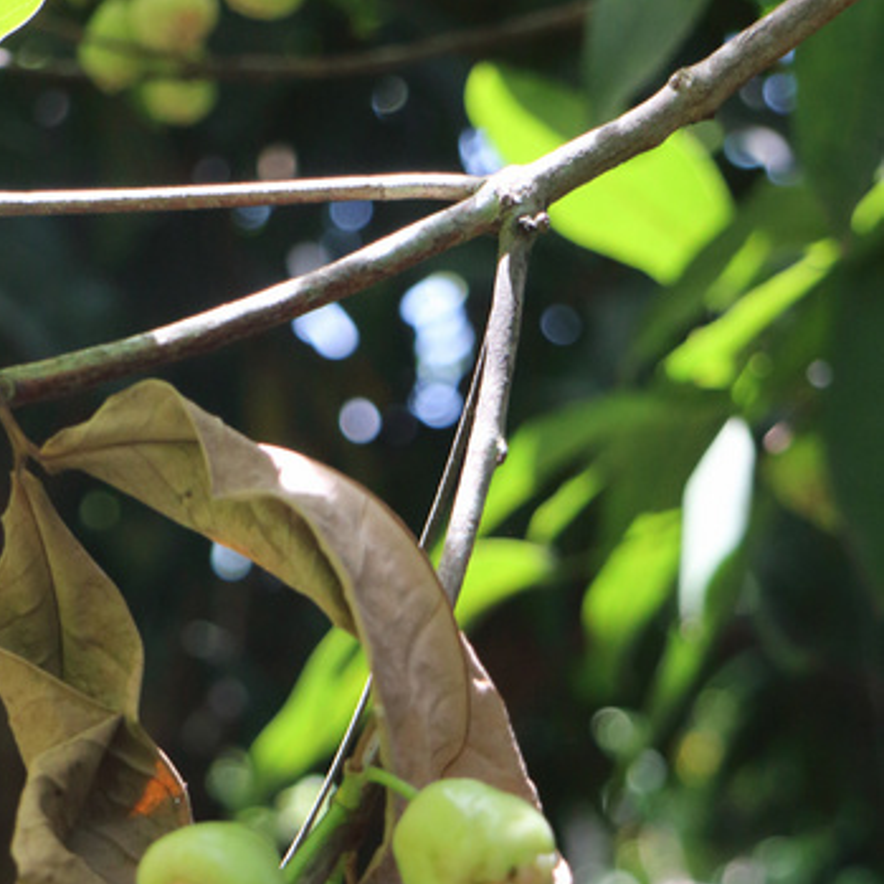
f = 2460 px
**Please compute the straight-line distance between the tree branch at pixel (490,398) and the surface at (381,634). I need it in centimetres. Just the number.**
5.7

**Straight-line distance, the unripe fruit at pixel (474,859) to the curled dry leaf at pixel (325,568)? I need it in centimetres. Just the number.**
6.5

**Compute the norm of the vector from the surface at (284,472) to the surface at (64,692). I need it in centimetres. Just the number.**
7.6

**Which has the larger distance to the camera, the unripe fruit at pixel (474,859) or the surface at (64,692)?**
surface at (64,692)

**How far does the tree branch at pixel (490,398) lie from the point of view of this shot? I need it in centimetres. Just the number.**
45.4

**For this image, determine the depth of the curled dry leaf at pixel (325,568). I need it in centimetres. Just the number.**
44.1

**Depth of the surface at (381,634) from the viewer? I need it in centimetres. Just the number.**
42.3

